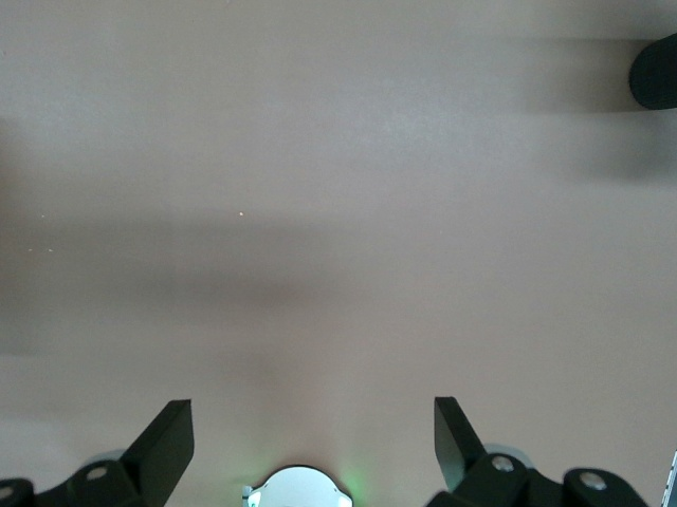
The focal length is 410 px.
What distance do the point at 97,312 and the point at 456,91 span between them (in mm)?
670

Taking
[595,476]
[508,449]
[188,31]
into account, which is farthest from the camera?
[508,449]

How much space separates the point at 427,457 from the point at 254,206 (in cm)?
53.6

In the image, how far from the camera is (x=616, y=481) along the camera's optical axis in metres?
0.094

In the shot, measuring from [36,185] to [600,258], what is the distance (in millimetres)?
897

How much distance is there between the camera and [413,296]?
0.666 metres

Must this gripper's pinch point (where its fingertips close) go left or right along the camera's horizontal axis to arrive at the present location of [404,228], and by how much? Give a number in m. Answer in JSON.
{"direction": "right", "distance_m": 0.110}

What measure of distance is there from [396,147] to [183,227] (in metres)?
0.353

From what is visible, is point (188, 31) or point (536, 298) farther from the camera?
point (536, 298)

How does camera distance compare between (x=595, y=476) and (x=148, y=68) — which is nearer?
(x=595, y=476)

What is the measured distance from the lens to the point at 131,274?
0.662 meters

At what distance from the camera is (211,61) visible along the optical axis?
0.592 m

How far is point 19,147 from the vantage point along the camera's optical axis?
62.0 centimetres

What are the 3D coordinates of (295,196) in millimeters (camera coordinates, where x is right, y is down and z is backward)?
(-70, -90, -633)

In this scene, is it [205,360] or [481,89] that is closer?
[481,89]

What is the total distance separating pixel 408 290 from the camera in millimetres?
664

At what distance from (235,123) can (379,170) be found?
22.7 centimetres

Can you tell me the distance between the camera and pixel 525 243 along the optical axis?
645 mm

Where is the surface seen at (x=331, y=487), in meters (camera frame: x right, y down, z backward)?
(-0.017, 0.417, -0.728)

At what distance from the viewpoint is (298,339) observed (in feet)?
2.244

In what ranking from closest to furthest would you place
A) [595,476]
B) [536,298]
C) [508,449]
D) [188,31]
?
[595,476] → [188,31] → [536,298] → [508,449]

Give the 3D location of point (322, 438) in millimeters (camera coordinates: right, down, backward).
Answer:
(-34, 327, -725)

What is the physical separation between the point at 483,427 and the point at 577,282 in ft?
0.971

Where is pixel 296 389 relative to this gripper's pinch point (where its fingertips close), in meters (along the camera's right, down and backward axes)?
(-0.066, 0.172, -0.540)

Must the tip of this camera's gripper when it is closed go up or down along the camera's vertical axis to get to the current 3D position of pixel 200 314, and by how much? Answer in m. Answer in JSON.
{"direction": "down", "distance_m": 0.038}

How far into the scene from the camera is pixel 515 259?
2.134 ft

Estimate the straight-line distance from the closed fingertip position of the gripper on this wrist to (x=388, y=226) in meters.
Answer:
0.496
